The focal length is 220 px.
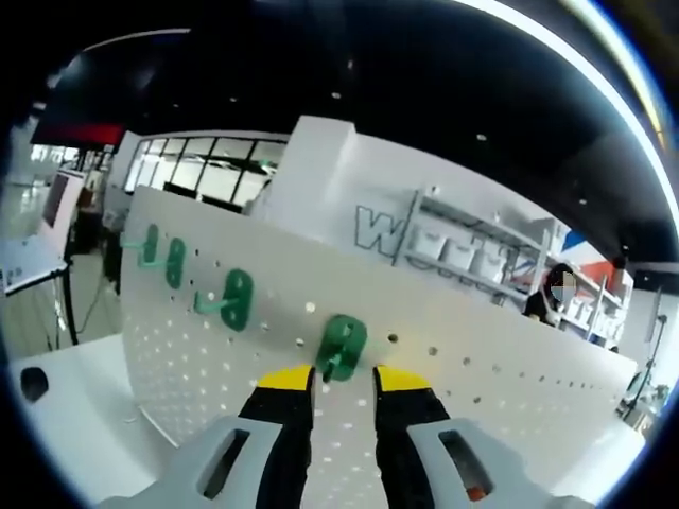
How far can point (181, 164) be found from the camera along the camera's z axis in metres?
3.380

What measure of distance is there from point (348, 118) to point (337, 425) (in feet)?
9.471

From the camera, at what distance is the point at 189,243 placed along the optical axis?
15.0 cm

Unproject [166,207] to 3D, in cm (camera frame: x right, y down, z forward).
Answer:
(-16.7, -5.2, 15.8)

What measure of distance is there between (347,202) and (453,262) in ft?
4.670

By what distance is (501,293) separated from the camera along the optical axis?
2218mm

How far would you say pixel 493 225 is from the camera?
1.875m

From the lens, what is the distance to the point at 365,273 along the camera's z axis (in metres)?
0.125

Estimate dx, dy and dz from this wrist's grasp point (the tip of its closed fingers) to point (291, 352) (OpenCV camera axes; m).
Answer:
(-0.045, 0.003, 0.007)

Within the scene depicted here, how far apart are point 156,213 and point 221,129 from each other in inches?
183.34

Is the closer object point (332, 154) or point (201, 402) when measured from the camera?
point (201, 402)

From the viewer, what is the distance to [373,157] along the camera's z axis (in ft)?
8.413

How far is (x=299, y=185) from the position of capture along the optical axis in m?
2.466

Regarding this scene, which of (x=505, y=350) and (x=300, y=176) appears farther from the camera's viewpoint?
(x=300, y=176)

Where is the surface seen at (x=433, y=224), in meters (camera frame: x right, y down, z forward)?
(1.040, -0.445, 2.441)

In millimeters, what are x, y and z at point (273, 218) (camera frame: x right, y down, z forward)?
(-825, -511, 2513)

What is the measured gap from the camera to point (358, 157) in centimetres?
260.0

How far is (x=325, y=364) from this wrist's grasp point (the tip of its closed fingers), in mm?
24

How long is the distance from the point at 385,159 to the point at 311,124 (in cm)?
104.7

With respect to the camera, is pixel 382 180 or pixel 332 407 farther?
pixel 382 180

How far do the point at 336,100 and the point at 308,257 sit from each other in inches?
104.66

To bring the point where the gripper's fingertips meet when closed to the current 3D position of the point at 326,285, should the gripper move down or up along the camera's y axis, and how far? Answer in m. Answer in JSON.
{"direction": "up", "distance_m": 0.042}

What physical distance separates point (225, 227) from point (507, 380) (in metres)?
0.224

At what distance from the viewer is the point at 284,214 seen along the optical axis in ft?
8.177

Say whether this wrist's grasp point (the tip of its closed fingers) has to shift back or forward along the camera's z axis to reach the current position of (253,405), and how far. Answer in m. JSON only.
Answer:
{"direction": "back", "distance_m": 0.064}

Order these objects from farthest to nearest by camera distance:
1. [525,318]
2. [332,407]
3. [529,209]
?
[529,209] → [332,407] → [525,318]

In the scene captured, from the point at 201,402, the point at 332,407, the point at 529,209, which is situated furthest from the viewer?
the point at 529,209
